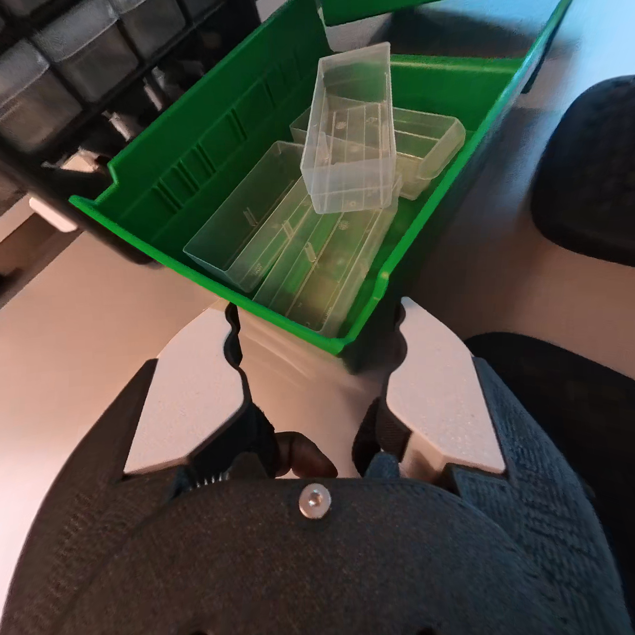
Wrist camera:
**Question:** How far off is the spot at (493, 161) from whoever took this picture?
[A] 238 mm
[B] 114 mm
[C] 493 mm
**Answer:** A

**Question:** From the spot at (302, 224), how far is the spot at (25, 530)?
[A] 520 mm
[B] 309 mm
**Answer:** B

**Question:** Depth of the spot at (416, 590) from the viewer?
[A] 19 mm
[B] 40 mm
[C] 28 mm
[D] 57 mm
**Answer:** B

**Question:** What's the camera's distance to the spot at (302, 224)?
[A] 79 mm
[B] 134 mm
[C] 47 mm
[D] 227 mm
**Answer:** D

